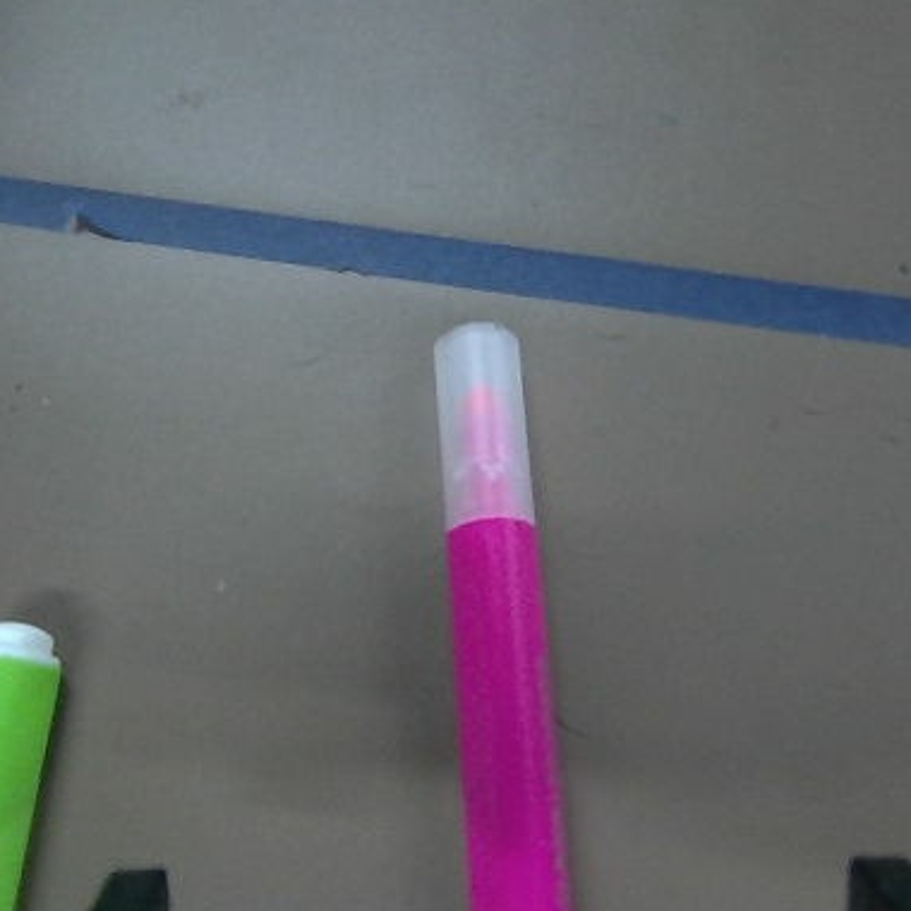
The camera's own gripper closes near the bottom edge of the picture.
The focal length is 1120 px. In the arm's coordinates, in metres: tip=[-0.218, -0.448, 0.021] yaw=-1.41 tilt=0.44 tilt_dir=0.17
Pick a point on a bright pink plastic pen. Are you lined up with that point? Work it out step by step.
Bright pink plastic pen: at (519, 873)
Where the gripper would land: (498, 891)
Offset right in the picture ≈ 0.003 m
Offset up in the picture ≈ 0.002 m
Picture right, in the arm's axes = (cos(yaw), sin(yaw)) = (cos(-1.41), sin(-1.41)) = (0.160, -0.987)
Picture up, in the arm's axes = (-sin(yaw), cos(yaw)) = (0.987, 0.160)
Move = offset right · picture right + offset up · picture up = 0.003 · (0.160, -0.987) + 0.002 · (0.987, 0.160) = (0.002, -0.003) m
Target = tip + move = (-0.218, -0.448) + (0.002, -0.003) = (-0.216, -0.451) m
Length of the move = √(0.002² + (-0.003)²) = 0.004 m
Lined up (within 0.02 m)? 0.004 < 0.02, so yes
